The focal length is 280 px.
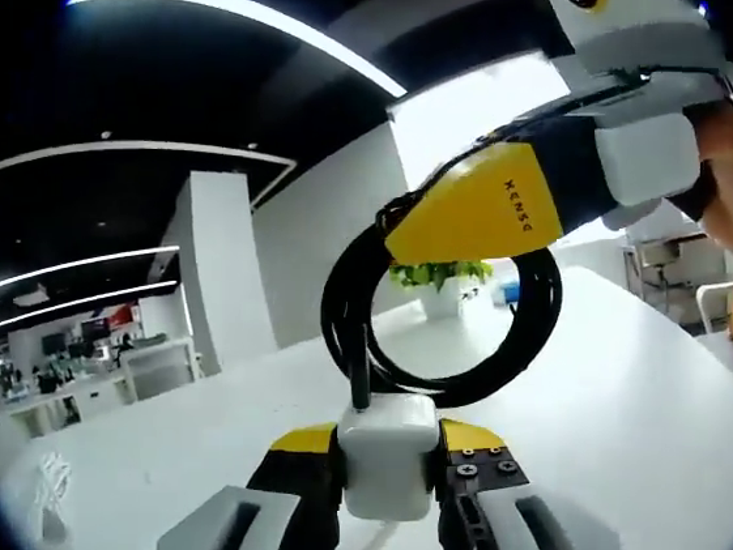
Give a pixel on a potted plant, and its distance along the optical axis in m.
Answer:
(440, 281), 0.807 m

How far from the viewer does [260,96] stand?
1960 mm

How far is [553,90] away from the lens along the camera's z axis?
155.4 centimetres

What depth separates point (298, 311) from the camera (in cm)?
344.0

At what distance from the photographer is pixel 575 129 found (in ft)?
0.158

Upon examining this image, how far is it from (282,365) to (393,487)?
2.432 ft

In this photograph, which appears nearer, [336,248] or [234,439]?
[234,439]

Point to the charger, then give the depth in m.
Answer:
(387, 460), 0.077 m

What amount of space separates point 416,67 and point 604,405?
2.832 m

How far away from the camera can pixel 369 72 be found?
68.74 inches

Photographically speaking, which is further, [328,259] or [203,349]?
[328,259]

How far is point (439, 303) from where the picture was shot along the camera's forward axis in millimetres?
855

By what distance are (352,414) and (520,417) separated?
210 millimetres

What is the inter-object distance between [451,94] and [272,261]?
9.855 feet

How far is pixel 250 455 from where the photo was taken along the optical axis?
25.2cm

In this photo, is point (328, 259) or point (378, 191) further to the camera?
point (328, 259)

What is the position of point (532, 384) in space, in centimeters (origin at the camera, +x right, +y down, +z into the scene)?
(19.3, 12.5, 26.2)

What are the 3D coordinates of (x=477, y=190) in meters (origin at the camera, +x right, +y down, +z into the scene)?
(0.027, -0.021, 0.062)

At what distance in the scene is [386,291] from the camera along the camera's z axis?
2.641 m
